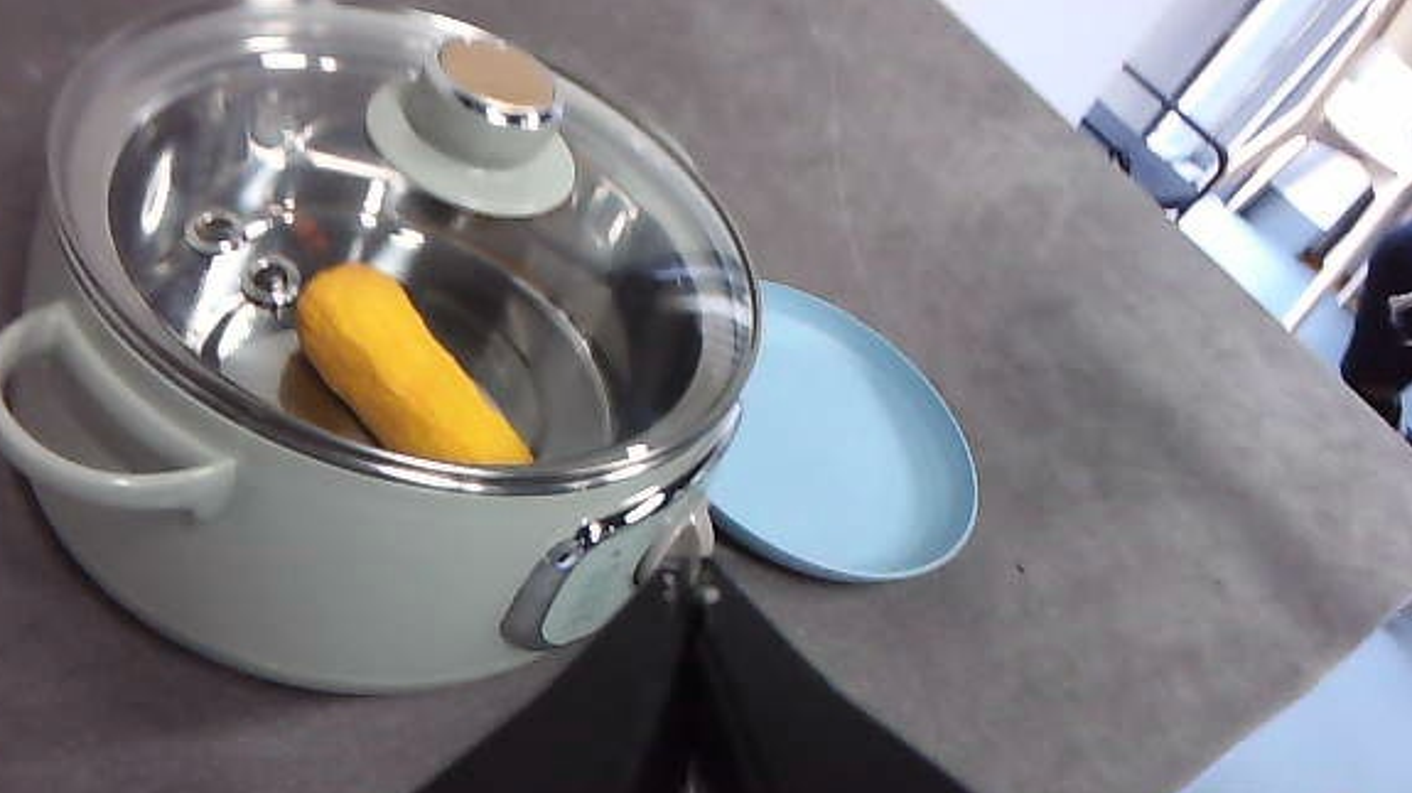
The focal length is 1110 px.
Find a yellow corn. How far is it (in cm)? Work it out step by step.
Pixel: (367, 342)
Edges: (359, 419), (445, 351)
Size in pixels = sqrt((445 - 359)^2 + (419 - 351)^2) = 110 px
Actual size ≈ 3.9 cm
Depth = focal length * actual size / size in pixels = 1110 * 3.9 / 110 = 39.4 cm
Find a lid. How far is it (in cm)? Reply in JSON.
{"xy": [259, 141], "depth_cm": 41.6}
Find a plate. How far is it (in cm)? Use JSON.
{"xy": [848, 467], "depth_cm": 58.2}
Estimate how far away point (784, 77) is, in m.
0.89
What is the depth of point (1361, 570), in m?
0.73
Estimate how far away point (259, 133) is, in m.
0.41
